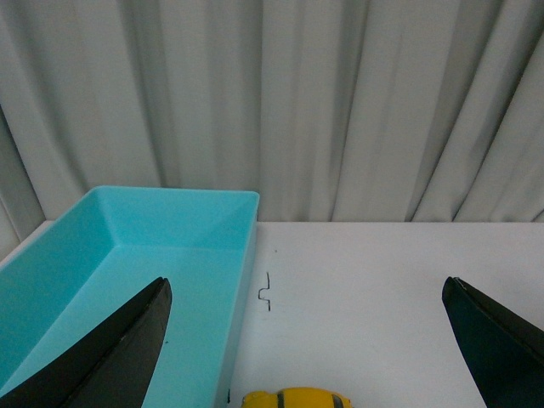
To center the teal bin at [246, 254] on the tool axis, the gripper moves 3.6 centimetres to the left and 15.7 centimetres down.
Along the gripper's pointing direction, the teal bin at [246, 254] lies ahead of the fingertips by 21.6 centimetres.
